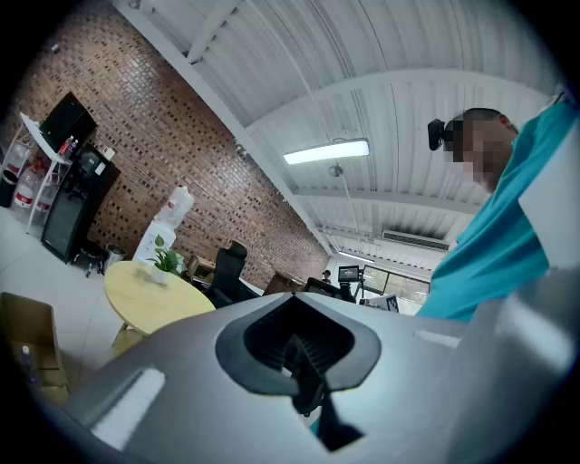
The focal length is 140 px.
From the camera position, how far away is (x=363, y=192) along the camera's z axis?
259.3cm

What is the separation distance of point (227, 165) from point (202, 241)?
158.3cm

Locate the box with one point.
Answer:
[33,340]

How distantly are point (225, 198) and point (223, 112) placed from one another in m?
1.670

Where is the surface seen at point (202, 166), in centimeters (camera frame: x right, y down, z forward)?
(-163.6, -115.5, 206.2)

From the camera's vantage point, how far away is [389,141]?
1.568m

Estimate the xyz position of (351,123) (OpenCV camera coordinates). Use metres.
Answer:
(0.831, -1.545, 1.594)

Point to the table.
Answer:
[149, 297]

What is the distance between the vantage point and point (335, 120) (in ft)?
5.404

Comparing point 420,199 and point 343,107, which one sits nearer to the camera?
point 343,107

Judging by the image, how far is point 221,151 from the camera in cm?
224.3

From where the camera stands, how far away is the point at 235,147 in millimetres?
2412

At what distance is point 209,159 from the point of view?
2126mm

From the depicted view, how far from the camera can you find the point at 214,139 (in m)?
2.062

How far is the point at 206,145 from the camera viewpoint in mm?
1995

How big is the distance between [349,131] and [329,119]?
1.160 feet

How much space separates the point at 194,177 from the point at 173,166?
0.405 meters
